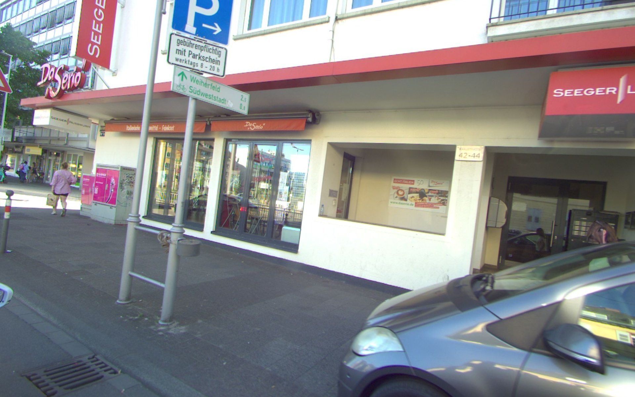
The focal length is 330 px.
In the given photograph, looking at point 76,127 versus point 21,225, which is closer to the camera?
point 21,225

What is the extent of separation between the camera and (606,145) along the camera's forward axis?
4.59 m

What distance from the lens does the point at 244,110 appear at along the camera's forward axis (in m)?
3.99

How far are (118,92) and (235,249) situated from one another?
4.69 meters

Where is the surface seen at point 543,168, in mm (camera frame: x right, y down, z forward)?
(5471, -922, 7957)

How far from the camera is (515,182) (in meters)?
8.24

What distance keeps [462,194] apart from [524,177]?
12.5ft

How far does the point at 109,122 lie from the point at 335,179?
8012 millimetres

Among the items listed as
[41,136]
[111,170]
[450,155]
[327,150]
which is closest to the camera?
[327,150]

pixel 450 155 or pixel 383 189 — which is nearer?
pixel 450 155

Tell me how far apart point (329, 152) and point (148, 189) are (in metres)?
6.20

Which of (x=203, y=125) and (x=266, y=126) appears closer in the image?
(x=266, y=126)

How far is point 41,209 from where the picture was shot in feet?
38.1

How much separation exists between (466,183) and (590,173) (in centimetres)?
427

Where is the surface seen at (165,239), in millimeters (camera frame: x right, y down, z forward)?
(-4064, 822, 8650)

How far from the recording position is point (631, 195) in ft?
22.6

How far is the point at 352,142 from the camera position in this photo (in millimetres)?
6511

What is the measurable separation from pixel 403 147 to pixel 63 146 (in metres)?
27.9

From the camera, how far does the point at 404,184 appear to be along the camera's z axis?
801cm

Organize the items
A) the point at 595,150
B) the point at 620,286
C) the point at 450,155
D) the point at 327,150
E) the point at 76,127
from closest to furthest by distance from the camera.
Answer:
1. the point at 620,286
2. the point at 595,150
3. the point at 327,150
4. the point at 450,155
5. the point at 76,127

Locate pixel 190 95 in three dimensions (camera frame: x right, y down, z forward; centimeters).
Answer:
(-135, -113, 341)

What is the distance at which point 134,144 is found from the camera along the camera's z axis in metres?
10.4

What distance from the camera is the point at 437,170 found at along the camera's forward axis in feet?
25.1
